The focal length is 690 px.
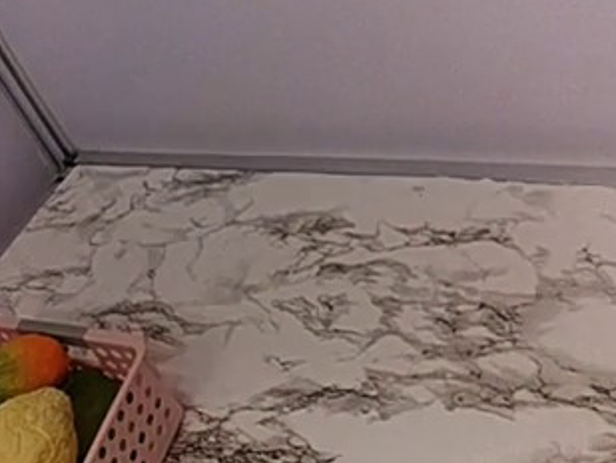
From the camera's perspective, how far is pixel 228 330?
1.870 feet

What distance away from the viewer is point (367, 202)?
2.049ft

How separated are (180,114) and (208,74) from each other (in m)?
0.086

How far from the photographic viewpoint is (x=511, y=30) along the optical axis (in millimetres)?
516

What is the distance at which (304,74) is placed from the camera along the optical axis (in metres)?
0.647

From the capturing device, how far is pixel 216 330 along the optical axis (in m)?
0.576

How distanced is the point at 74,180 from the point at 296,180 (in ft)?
1.073

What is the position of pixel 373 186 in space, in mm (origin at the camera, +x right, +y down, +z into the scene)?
(61, -42, 639)

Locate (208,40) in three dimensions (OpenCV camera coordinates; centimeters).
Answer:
(-9.9, -19.0, 66.4)

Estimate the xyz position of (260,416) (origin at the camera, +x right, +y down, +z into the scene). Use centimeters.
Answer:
(-3.5, 13.7, 49.7)

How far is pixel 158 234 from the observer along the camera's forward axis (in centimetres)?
69.7

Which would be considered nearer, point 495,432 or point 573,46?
point 495,432

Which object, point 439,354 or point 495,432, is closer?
point 495,432

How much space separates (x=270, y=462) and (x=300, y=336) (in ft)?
0.364

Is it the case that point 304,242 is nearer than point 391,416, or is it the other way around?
point 391,416

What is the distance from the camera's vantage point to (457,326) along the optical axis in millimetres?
497

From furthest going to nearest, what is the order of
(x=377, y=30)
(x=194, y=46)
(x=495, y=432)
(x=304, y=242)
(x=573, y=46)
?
1. (x=194, y=46)
2. (x=304, y=242)
3. (x=377, y=30)
4. (x=573, y=46)
5. (x=495, y=432)

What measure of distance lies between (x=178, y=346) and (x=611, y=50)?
429 millimetres

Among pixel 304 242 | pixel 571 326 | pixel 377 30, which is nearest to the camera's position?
pixel 571 326

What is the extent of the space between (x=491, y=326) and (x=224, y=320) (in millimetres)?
226

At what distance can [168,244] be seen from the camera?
68.2 centimetres

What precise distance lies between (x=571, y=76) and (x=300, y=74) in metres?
0.258

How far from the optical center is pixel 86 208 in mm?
783
